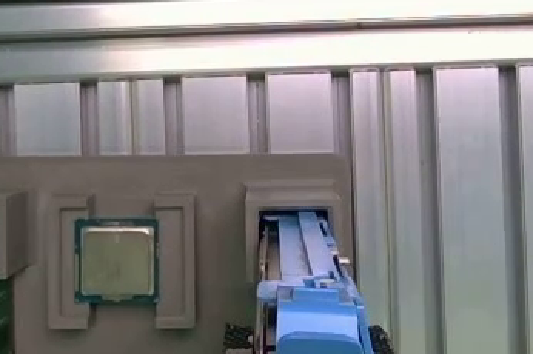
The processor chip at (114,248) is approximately 3.5 centimeters in width.
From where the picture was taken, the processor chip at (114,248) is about 26.6 centimeters away.
